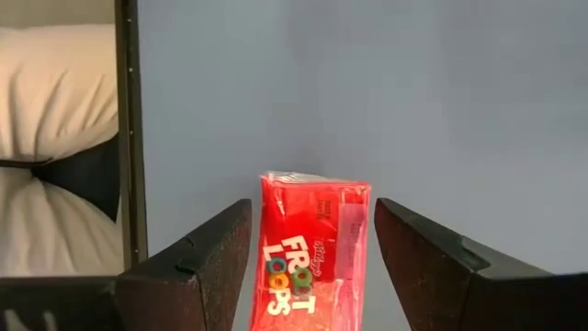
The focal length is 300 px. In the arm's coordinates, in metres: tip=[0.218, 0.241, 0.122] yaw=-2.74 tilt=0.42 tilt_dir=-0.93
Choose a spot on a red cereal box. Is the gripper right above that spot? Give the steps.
Red cereal box: pixel (313, 230)
Spot straight below the gripper: (320, 213)
Gap right in the picture ~ -0.002 m
Gap up in the picture ~ -0.007 m
Picture right, in the arm's axes = (cos(yaw), sin(yaw)) = (cos(-2.74), sin(-2.74)) = (-0.920, -0.391)
Picture up, in the arm's axes = (-sin(yaw), cos(yaw)) = (0.391, -0.920)
Move = gap right * picture right + gap up * picture up = -0.002 * (-0.920, -0.391) + (-0.007) * (0.391, -0.920) = (-0.001, 0.007) m
New position = tip + move = (0.218, 0.241) + (-0.001, 0.007) = (0.217, 0.248) m
Length of the move = sqrt((-0.001)**2 + 0.007**2) = 0.007 m
Lined up (within 0.02 m)? 0.007 < 0.02, so yes
